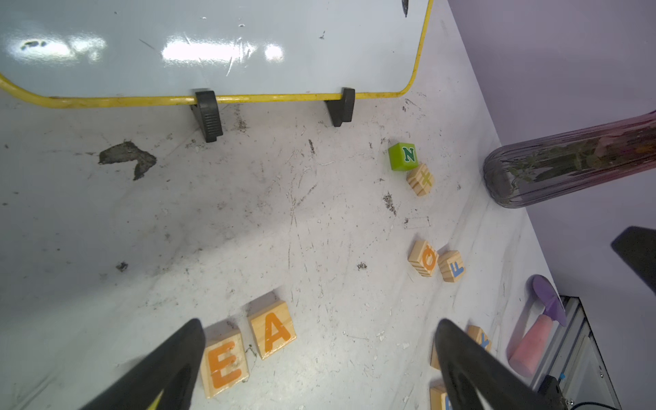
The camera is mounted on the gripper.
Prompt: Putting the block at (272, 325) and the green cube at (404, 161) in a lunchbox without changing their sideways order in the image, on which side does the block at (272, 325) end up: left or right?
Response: Left.

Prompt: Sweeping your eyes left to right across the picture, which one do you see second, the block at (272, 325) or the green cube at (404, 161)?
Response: The green cube.

